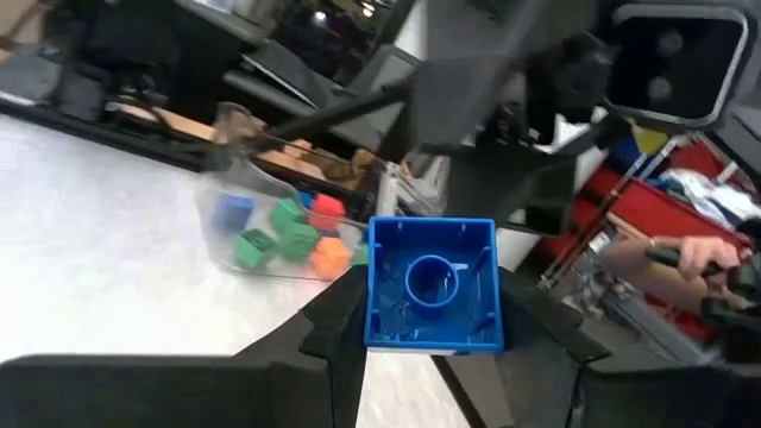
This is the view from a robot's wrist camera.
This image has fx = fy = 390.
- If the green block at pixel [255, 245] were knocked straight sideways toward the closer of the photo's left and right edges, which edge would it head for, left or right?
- Left.
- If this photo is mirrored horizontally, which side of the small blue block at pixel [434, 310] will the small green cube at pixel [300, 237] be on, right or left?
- Right.
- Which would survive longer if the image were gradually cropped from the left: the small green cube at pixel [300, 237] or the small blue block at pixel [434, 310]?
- The small blue block.
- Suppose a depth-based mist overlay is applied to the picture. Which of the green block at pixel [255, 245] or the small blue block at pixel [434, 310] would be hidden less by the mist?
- The small blue block.
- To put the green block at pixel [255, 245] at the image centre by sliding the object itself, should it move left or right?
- Right.
